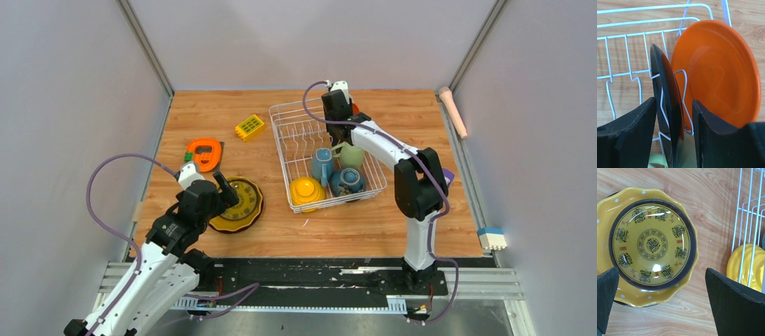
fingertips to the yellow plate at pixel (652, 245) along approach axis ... 94 mm
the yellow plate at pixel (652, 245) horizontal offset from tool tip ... left by 18 mm
